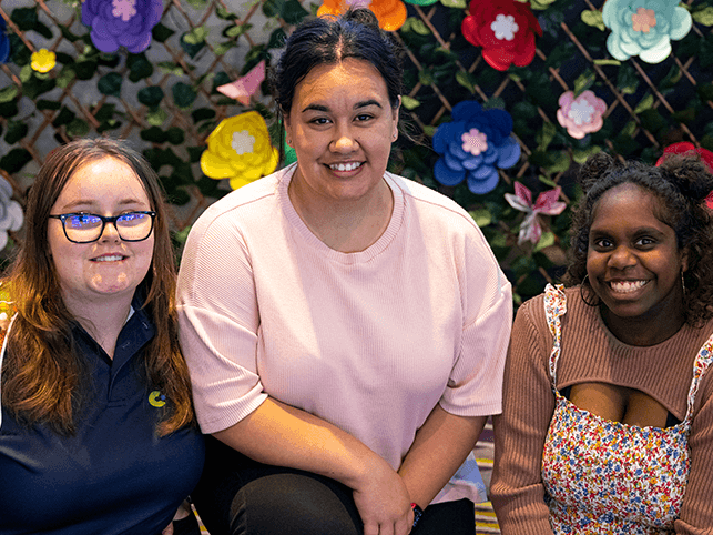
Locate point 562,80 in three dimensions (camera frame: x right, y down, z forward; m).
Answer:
(0.68, -0.61, 2.41)

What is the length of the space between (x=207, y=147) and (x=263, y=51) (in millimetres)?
351

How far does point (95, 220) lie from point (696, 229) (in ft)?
3.19

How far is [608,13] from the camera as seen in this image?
2.29 metres

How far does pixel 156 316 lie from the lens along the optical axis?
4.00 feet

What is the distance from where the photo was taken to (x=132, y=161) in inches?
46.0

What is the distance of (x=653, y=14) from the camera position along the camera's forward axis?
2.28 meters

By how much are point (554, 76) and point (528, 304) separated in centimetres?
128

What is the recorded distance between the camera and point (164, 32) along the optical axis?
7.56ft

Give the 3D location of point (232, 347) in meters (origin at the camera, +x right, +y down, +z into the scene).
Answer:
(-0.20, 0.13, 1.20)

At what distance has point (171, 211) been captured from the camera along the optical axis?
2.37 m

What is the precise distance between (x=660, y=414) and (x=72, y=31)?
2101 mm

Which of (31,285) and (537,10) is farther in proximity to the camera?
(537,10)

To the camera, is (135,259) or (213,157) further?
(213,157)

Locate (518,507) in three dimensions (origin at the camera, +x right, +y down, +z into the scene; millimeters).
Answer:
(279, 415, 1271)

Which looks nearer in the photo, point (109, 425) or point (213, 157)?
point (109, 425)

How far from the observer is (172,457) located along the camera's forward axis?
3.79ft

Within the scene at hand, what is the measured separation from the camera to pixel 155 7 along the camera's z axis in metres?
2.25

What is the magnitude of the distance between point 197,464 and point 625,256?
30.7 inches

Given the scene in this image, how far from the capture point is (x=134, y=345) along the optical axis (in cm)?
117

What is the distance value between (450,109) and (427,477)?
56.8 inches
